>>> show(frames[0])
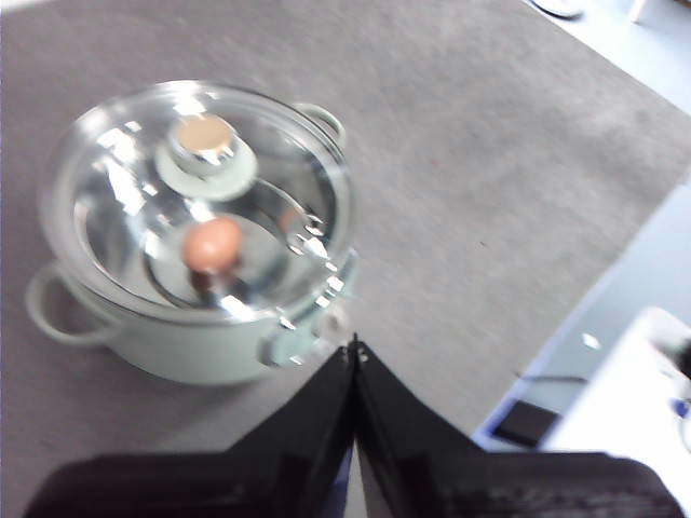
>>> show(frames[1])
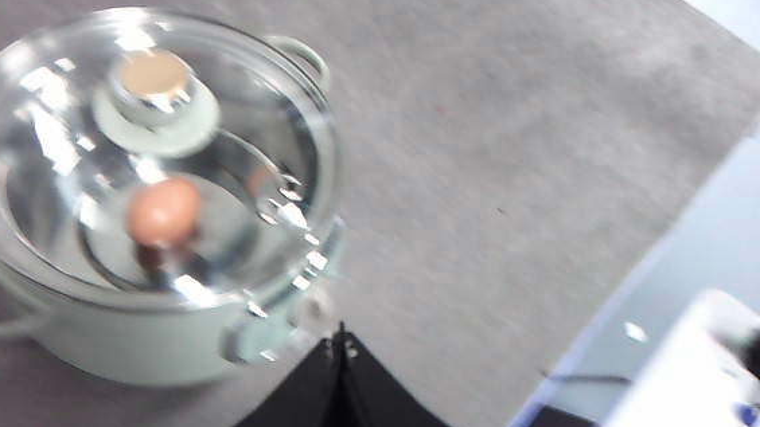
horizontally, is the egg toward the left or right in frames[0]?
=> left
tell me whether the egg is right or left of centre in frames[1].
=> left
